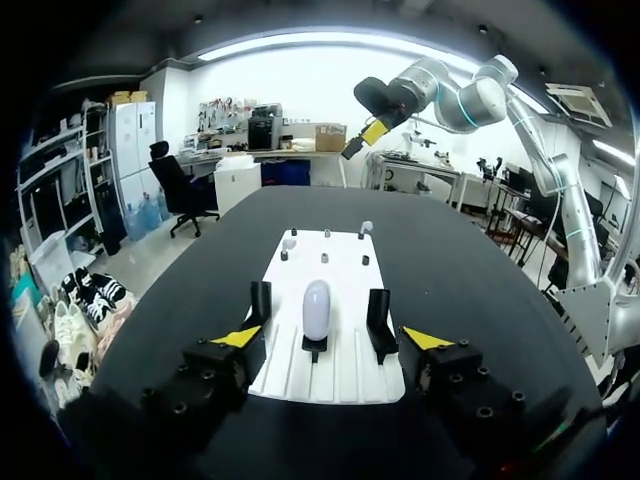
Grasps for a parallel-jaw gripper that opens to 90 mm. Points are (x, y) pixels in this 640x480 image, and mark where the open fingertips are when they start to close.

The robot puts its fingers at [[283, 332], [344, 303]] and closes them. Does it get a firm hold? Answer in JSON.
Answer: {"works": true}

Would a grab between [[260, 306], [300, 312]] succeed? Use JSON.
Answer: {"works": false, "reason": "finger_hits_object"}

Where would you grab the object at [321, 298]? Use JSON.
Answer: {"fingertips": [[291, 320], [342, 323]]}

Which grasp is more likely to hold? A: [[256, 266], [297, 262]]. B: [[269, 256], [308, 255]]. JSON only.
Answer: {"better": "B", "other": "misses"}

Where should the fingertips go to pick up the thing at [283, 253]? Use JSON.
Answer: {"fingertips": [[278, 253], [298, 257]]}

